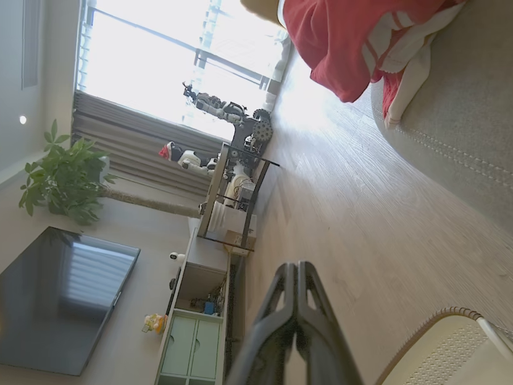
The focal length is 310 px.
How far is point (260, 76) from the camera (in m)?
3.646
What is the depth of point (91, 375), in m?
1.834
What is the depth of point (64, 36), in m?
3.217
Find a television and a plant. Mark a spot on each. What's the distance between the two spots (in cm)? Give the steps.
Television: pixel (32, 322), depth ≈ 196.6 cm
Plant: pixel (62, 186), depth ≈ 312.4 cm
Offset across the image ≈ 121.7 cm
Depth offset = 312.4 − 196.6 = 115.8 cm
Straight-line distance = √(offset across the image² + depth offset²) = √(121.7² + 115.8²) = 168.0 cm
